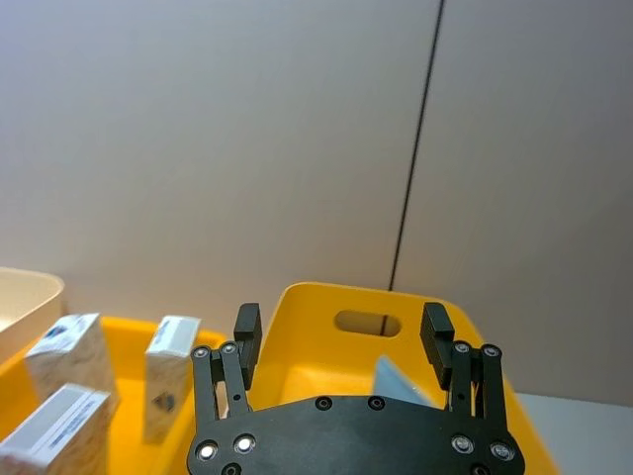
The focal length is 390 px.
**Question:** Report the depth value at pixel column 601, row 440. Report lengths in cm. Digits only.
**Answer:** 43.0

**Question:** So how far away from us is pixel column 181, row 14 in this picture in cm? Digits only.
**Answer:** 38.3

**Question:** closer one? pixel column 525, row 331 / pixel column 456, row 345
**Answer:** pixel column 456, row 345

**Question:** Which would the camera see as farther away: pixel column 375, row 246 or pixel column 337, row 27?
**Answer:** pixel column 375, row 246

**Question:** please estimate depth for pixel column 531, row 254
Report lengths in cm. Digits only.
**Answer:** 43.3

